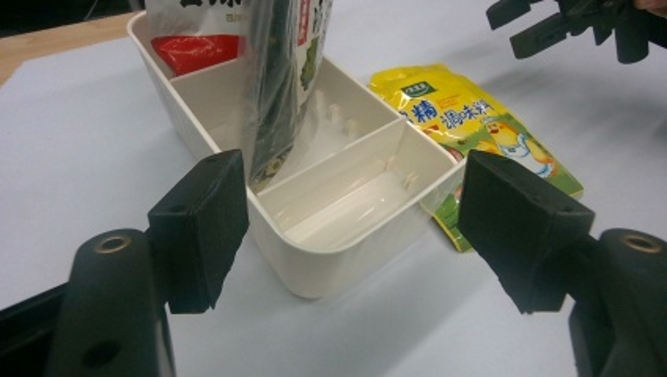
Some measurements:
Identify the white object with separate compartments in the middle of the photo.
It is a white plastic divided box, like a small organizer.
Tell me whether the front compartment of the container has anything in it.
No, the front compartment is empty.
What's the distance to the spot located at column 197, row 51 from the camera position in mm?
253 millimetres
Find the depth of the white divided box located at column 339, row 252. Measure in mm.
148 millimetres
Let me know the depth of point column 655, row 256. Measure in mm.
65 millimetres
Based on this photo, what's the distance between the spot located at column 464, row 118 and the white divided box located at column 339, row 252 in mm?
232 millimetres
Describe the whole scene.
A white plastic organizer with dividers sits on a pale surface, with packaged items standing in its rear sections. A yellow and green packet with printed characters lies beside it on the right. Black gripper fingers are visible on both sides of the view, and another dark mechanical piece is at the top right.
